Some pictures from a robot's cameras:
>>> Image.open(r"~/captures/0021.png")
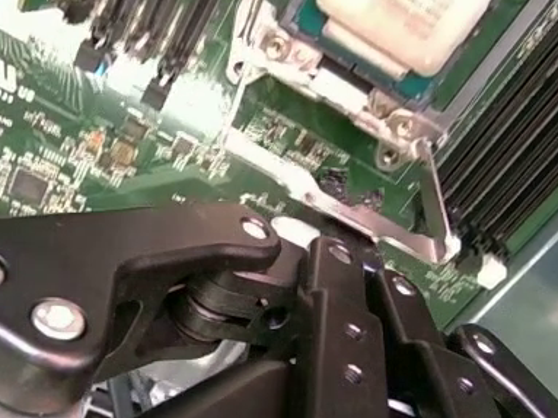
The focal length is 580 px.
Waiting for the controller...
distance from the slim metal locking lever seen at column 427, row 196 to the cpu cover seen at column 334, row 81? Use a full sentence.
The straight-line distance between the slim metal locking lever seen at column 427, row 196 and the cpu cover seen at column 334, row 81 is 5.1 centimeters.

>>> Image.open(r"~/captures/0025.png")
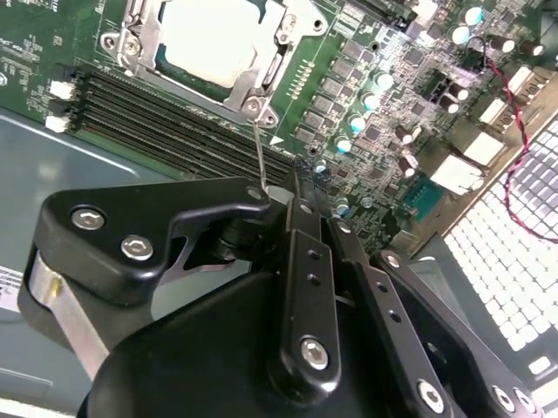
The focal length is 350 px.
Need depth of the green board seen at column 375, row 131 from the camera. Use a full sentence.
From the viewpoint of this photo, the green board seen at column 375, row 131 is 20.3 centimeters away.

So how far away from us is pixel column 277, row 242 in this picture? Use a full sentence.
By my estimate, pixel column 277, row 242 is 10.6 centimeters from the camera.

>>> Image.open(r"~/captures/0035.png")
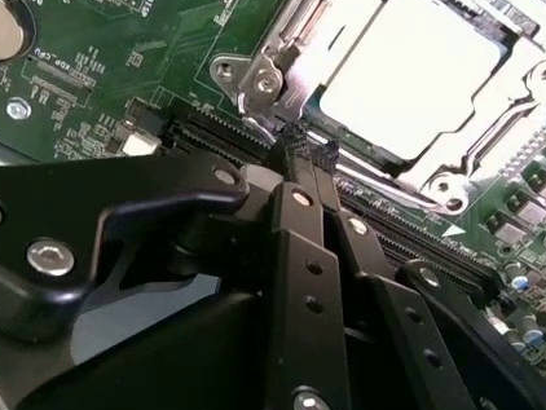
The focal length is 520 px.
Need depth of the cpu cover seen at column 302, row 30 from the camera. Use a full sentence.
The cpu cover seen at column 302, row 30 lies at roughly 14.6 centimeters from the camera.

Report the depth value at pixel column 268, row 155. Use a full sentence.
Along the camera's viewing axis, pixel column 268, row 155 is 15.7 centimeters out.

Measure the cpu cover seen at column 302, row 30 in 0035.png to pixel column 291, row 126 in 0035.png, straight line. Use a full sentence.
The distance of the cpu cover seen at column 302, row 30 in 0035.png from pixel column 291, row 126 in 0035.png is about 2.8 centimeters.

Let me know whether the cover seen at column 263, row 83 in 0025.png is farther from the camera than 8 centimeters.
yes

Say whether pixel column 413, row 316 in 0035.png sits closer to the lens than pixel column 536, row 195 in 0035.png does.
yes

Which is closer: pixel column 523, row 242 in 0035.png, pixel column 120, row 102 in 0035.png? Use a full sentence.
Between pixel column 523, row 242 in 0035.png and pixel column 120, row 102 in 0035.png, the lens is nearest to pixel column 120, row 102 in 0035.png.

